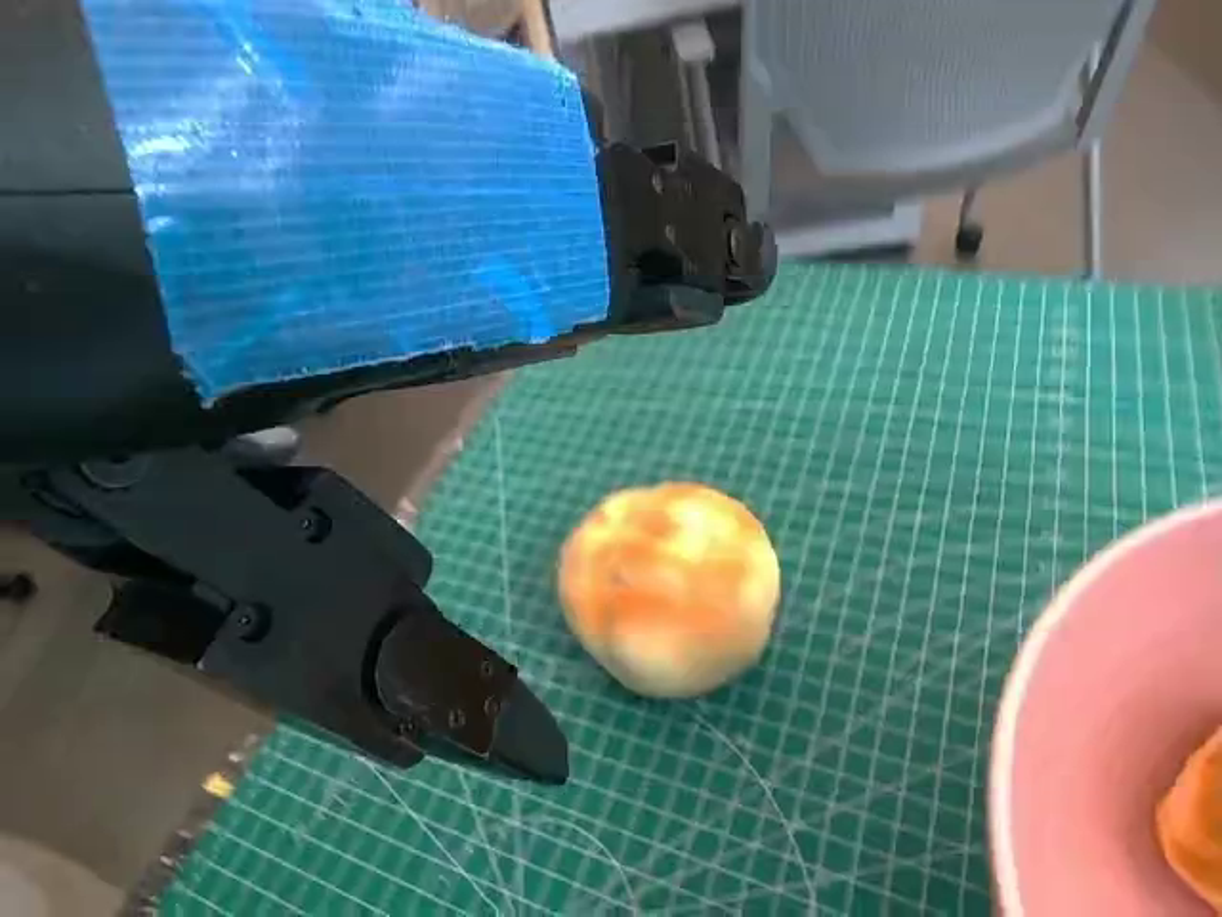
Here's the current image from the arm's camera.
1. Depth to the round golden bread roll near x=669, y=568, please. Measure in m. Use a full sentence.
The round golden bread roll near x=669, y=568 appears at a camera distance of 0.246 m.
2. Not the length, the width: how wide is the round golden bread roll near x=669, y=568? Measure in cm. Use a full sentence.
The round golden bread roll near x=669, y=568 has a width of 7.5 cm.
